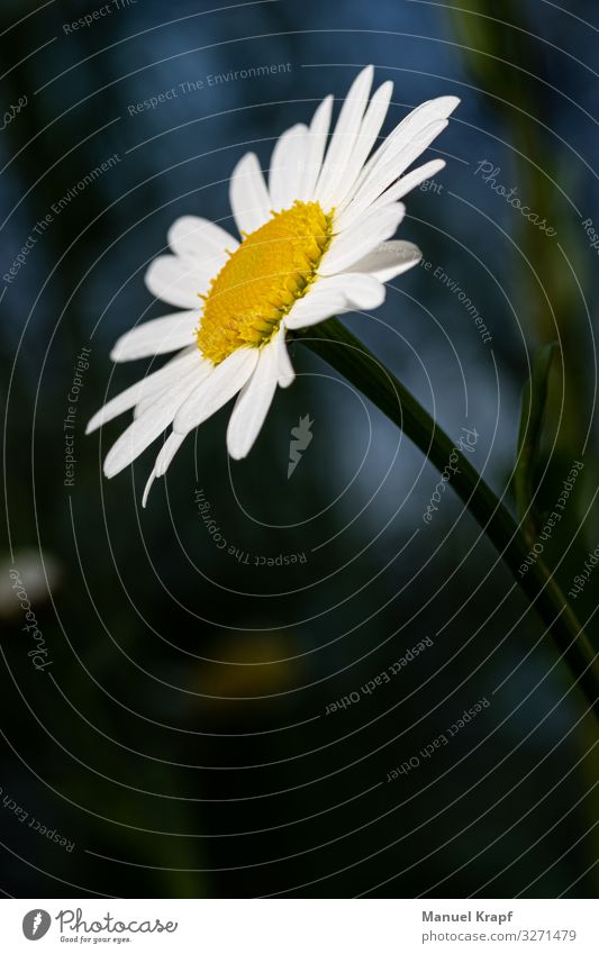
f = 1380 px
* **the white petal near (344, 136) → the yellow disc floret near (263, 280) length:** 1.6 cm
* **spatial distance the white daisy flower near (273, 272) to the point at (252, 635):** 6.0 cm
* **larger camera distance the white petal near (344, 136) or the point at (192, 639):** The point at (192, 639)
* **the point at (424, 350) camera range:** 16.4 cm
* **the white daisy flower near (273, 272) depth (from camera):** 11.6 cm
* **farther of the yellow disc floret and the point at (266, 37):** The point at (266, 37)
